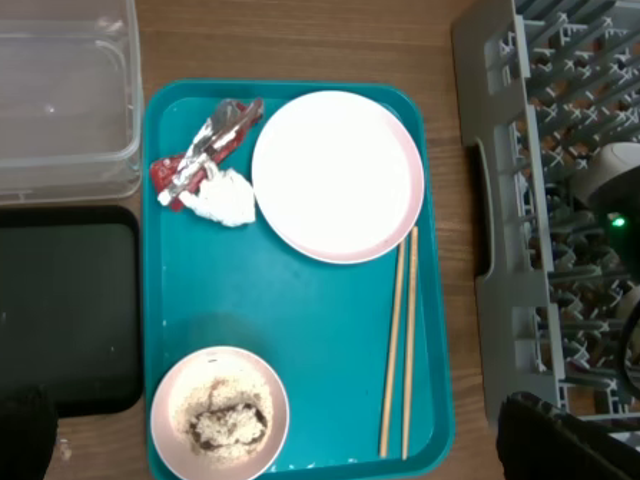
With respect to the fingers, the pale pink round plate at pixel (337, 158) is located on the right.
With respect to the fingers, the bowl at pixel (215, 363) is located on the left.
With respect to the fingers, the teal plastic tray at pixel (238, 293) is located on the left.
Projected onto the approach axis, the distance from the fingertips to the pale pink round plate at pixel (337, 158) comes to forty-two centimetres.
To be level with the teal plastic tray, the gripper must still advance thirty-three centimetres.
